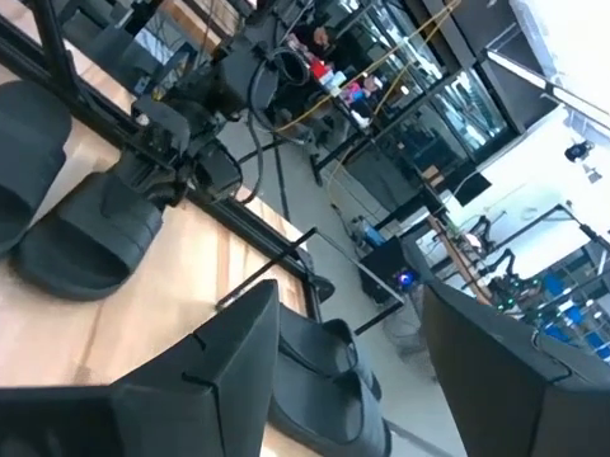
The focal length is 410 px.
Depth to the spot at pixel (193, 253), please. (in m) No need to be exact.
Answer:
0.60 m
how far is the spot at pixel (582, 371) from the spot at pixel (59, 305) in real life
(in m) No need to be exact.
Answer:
0.42 m
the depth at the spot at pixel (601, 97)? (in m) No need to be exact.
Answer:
3.35 m
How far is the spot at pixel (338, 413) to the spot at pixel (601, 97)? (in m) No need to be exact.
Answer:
3.99 m
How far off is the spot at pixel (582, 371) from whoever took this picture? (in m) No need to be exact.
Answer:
0.06 m
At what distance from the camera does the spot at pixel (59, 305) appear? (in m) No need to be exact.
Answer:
0.39 m
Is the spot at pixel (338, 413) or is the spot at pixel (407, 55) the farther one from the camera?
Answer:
the spot at pixel (407, 55)
